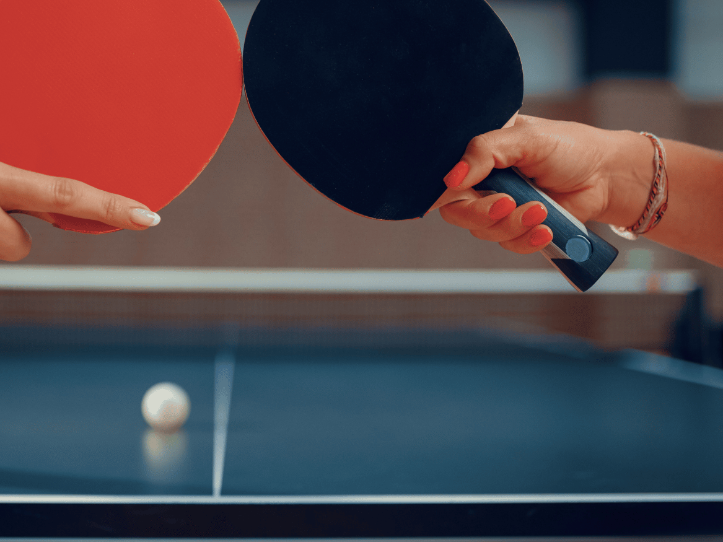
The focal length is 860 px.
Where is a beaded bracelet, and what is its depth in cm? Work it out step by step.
Location: (655, 197)
Opposite edges: (635, 240), (661, 141)
Size in pixels = sqrt((661 - 635)^2 + (240 - 141)^2) = 102 px
Actual size: about 6.1 cm
Depth = focal length * actual size / size in pixels = 860 * 6.1 / 102 = 51.4 cm
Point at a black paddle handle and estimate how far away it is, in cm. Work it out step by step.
Location: (564, 227)
Opposite edges: (495, 168), (601, 274)
Size in pixels = sqrt((601 - 495)^2 + (274 - 168)^2) = 150 px
Actual size: about 7.8 cm
Depth = focal length * actual size / size in pixels = 860 * 7.8 / 150 = 44.7 cm
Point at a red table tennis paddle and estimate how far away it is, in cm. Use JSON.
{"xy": [101, 78], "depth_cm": 43.0}
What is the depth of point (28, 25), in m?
0.42
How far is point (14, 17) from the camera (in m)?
0.42
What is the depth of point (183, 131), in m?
0.44
